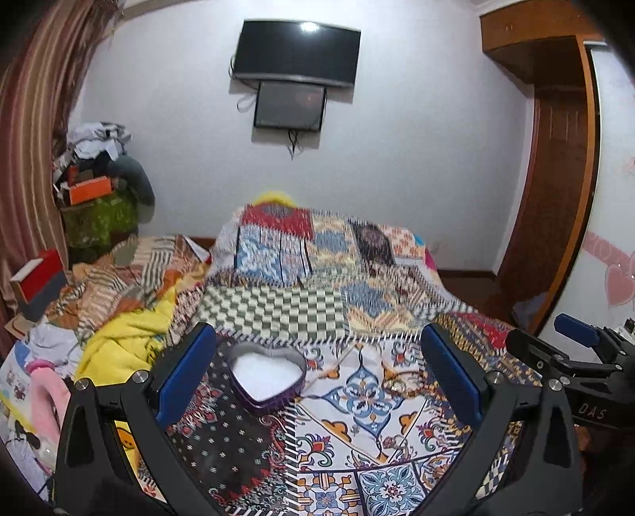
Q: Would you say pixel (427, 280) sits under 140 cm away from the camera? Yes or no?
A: yes
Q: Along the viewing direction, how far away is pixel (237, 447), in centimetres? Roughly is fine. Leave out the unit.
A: 19
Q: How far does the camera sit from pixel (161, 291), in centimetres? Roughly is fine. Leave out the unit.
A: 73
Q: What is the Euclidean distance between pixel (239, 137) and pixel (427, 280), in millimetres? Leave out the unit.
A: 1300
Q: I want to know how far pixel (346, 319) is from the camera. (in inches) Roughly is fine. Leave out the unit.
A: 15
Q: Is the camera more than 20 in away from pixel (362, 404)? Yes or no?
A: no
